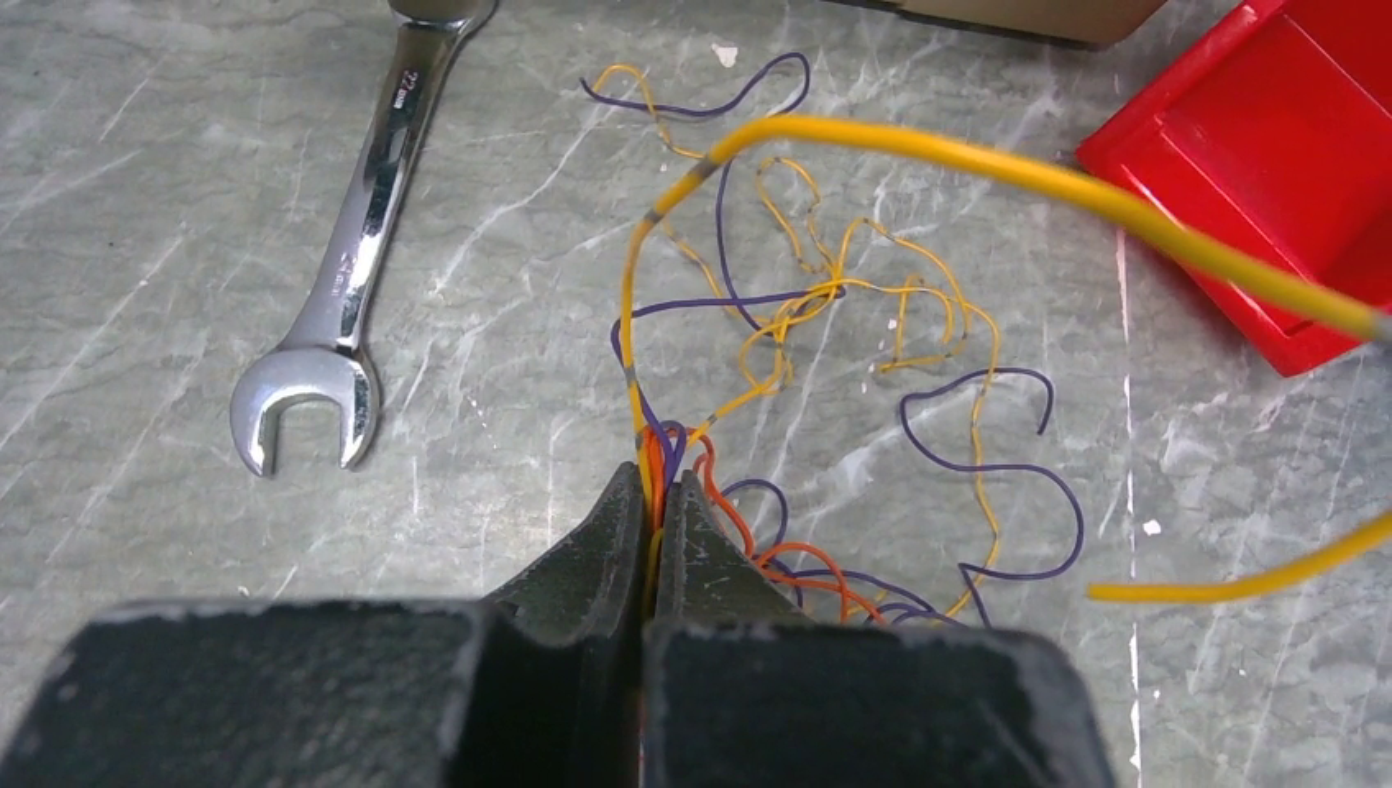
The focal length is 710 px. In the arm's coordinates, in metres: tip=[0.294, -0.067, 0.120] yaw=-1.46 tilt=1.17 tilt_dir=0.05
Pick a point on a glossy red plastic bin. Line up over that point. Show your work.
Glossy red plastic bin: at (1250, 143)
Going straight down, the gripper lands at: (636, 531)
Offset right in the image ≈ 0.272 m
Offset up in the image ≈ 0.178 m
Image right, in the arm's axes = (cos(yaw), sin(yaw)) = (cos(-1.46), sin(-1.46)) = (0.111, -0.994)
Image up, in the arm's axes = (-sin(yaw), cos(yaw)) = (0.994, 0.111)
Move = offset right * image right + offset up * image up = 0.272 * (0.111, -0.994) + 0.178 * (0.994, 0.111) = (0.207, -0.251) m
Target = tip + move = (0.294, -0.067) + (0.207, -0.251) = (0.501, -0.318) m
Distance to move = sqrt(0.207^2 + (-0.251)^2) = 0.325 m
Lined up before moving (within 0.02 m)? 0.325 >= 0.02, so no
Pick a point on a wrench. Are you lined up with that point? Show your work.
Wrench: at (315, 368)
Going straight down, the gripper lands at: (636, 531)
Offset right in the image ≈ -0.114 m
Offset up in the image ≈ 0.053 m
Image right, in the arm's axes = (cos(yaw), sin(yaw)) = (cos(-1.46), sin(-1.46)) = (0.111, -0.994)
Image up, in the arm's axes = (-sin(yaw), cos(yaw)) = (0.994, 0.111)
Move = offset right * image right + offset up * image up = -0.114 * (0.111, -0.994) + 0.053 * (0.994, 0.111) = (0.040, 0.119) m
Target = tip + move = (0.294, -0.067) + (0.040, 0.119) = (0.334, 0.052) m
Distance to move = sqrt(0.040^2 + 0.119^2) = 0.126 m
Lined up (within 0.02 m)? 0.126 >= 0.02, so no
